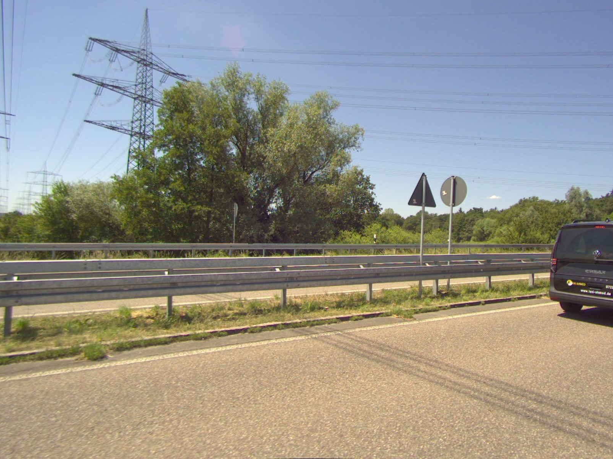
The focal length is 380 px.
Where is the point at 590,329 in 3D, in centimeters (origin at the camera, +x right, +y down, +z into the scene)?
(437, 149, 570)

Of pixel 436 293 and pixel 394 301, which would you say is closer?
pixel 394 301

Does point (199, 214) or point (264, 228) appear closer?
point (199, 214)

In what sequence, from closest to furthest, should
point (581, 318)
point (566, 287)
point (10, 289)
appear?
point (566, 287) < point (10, 289) < point (581, 318)

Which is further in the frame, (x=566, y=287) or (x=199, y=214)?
(x=199, y=214)

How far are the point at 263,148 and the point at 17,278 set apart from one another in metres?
24.4

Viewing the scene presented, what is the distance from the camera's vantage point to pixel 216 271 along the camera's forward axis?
19.8ft

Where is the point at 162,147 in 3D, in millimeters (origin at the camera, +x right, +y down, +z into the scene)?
(-10151, -5533, 26866)

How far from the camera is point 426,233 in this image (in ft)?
156

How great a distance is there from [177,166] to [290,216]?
910 cm

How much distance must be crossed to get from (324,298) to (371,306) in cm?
119

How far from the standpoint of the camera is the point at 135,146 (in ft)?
91.0

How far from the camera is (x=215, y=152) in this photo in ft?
93.9

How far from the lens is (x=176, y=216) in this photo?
27116 millimetres

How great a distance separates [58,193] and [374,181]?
132ft

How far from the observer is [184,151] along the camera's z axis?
27.3 m

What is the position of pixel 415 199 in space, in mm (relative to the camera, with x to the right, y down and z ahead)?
(2446, -643, 8437)

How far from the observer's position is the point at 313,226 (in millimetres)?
34262

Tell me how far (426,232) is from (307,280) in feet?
143

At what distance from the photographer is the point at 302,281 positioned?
264 inches

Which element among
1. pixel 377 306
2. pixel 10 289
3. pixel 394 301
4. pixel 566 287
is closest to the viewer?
pixel 566 287

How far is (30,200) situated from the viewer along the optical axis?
3042 cm

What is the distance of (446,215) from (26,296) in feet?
27.3
